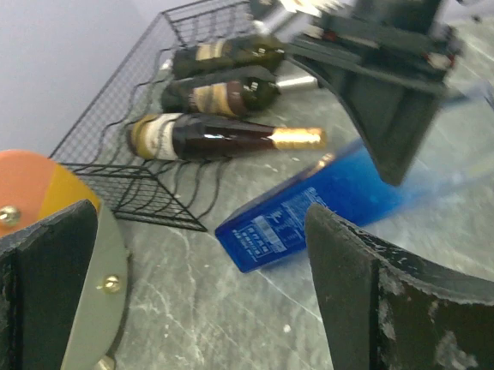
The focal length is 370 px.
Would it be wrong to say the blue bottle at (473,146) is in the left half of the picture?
yes
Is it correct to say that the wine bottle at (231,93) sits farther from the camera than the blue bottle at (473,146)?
yes
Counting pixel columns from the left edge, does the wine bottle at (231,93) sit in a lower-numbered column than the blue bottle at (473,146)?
yes
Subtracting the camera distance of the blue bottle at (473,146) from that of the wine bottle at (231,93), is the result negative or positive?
positive
